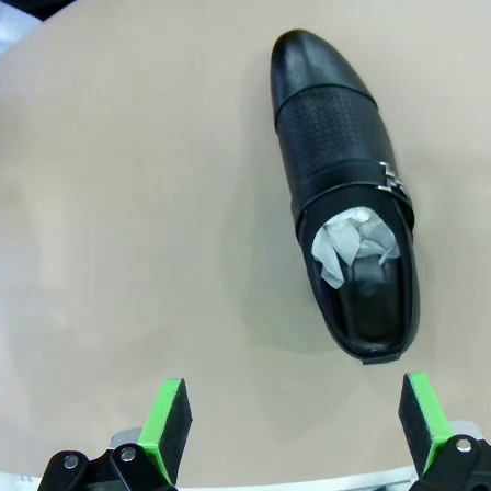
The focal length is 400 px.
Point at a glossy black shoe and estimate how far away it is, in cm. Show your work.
Location: (331, 132)
Endpoints: (292, 206), (400, 182)
Span in pixels = sqrt((400 - 292)**2 + (206 - 182)**2) = 111 px
True span ~ 7.5 cm
Depth = focal length * true span / span in pixels = 400 * 7.5 / 111 = 27.0 cm
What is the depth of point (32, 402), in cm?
44.0
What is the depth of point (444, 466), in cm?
8.4
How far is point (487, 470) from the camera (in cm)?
8.3
